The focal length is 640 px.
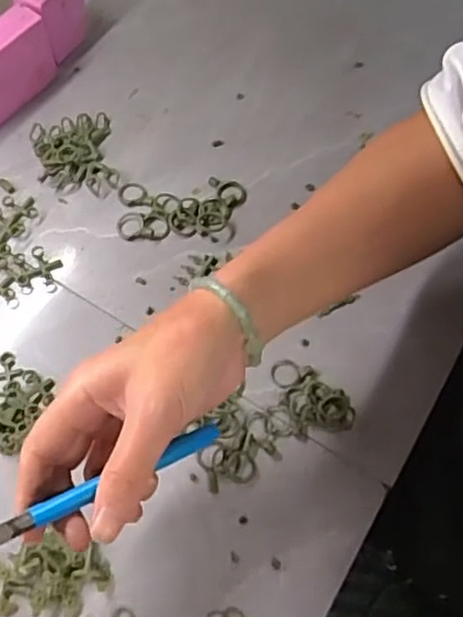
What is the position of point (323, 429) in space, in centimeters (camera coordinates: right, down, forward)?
(5.7, 7.7, 43.3)

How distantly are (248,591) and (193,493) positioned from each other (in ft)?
0.21

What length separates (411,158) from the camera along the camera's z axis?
1.270 ft

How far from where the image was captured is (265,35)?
1.991 ft

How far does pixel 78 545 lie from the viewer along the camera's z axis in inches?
13.07

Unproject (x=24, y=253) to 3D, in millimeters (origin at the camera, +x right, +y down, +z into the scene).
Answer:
(-163, -44, 485)

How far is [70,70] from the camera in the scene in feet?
1.90

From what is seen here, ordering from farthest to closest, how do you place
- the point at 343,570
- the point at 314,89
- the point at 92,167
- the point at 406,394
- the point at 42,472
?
the point at 314,89 > the point at 92,167 > the point at 406,394 > the point at 343,570 > the point at 42,472

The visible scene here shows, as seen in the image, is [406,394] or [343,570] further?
[406,394]

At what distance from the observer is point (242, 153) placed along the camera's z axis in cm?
53.7

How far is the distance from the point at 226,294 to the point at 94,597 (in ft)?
0.66

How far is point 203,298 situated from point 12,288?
208mm

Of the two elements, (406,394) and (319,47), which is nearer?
(406,394)

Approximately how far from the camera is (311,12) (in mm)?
626

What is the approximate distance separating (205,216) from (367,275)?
0.523ft

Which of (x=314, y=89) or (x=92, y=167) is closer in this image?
(x=92, y=167)

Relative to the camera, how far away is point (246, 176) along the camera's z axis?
524 millimetres

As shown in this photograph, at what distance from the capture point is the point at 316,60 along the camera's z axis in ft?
1.94

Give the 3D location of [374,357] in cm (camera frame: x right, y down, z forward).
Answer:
(9.5, 3.2, 45.6)

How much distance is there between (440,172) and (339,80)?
8.86 inches

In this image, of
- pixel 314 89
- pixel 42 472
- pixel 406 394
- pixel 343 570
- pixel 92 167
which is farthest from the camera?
pixel 314 89

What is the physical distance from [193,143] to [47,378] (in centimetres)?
23.6

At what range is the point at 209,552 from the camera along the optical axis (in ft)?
1.31
